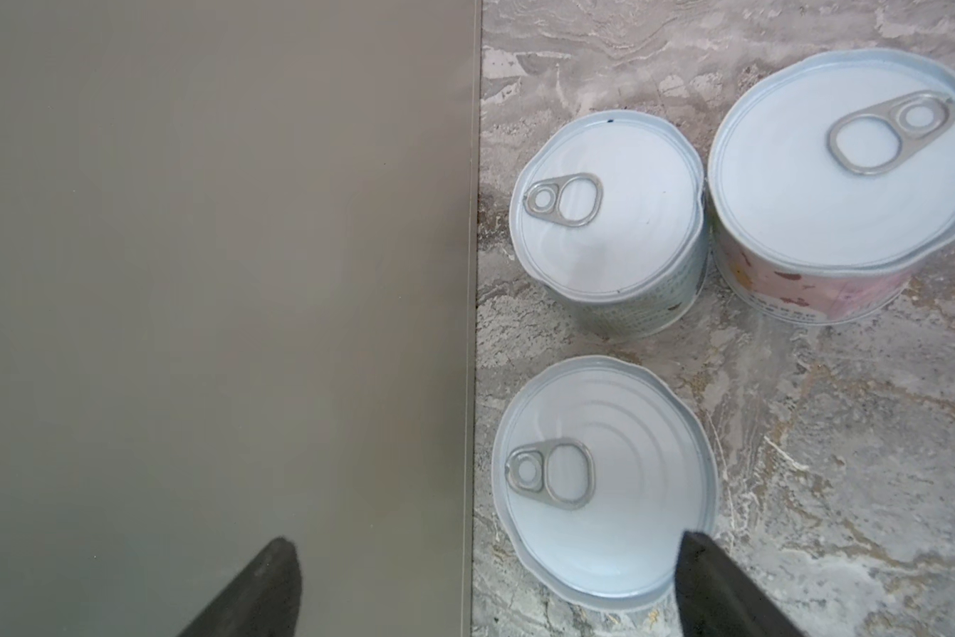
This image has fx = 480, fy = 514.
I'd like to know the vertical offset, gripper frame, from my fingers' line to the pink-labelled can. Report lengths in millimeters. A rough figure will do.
Up by 57 millimetres

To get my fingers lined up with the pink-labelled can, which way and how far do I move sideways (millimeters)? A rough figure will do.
Right by 123 millimetres

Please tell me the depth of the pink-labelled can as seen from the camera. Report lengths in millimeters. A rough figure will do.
152 millimetres

